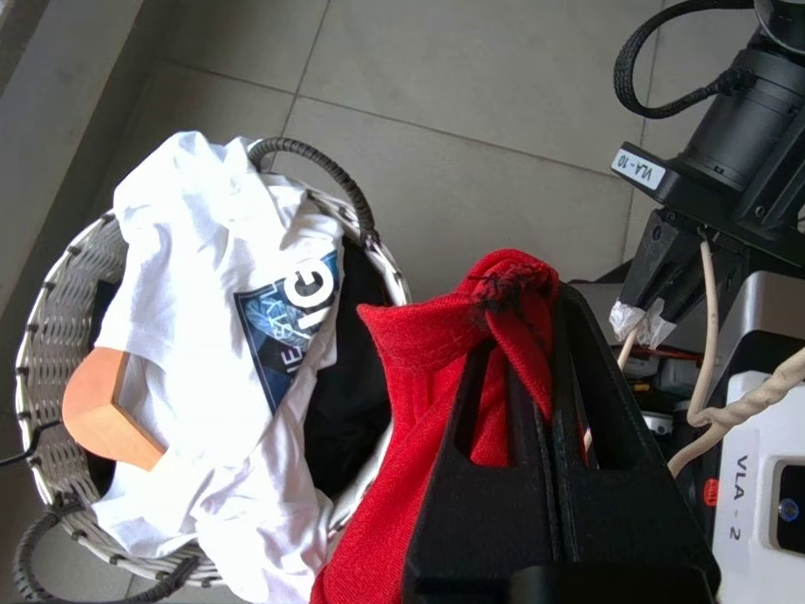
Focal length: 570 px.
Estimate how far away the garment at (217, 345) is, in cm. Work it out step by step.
True size ≈ 37.7 cm
Edge pixels: (207, 554), (228, 144)
Size in the image = √((228 - 207)² + (554 - 144)²) = 411 px
Depth = focal length × true size / size in the image = 570 × 37.7 / 411 = 52.3 cm
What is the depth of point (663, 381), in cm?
75.2
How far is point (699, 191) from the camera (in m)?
0.253
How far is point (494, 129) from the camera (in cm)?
98.7
